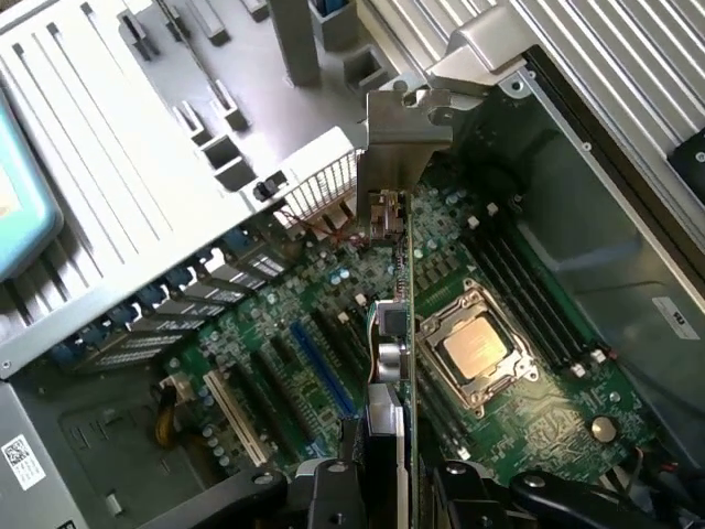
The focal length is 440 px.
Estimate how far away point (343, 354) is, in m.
0.367
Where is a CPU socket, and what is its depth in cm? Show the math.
Pixel: (474, 347)
Edges: (444, 307), (504, 389)
Size in pixels = sqrt((504 - 444)^2 + (389 - 307)^2) = 102 px
Real size ≈ 8.3 cm
Depth = focal length * real size / size in pixels = 440 * 8.3 / 102 = 35.8 cm
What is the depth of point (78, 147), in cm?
42.1
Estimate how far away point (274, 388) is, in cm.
36.5
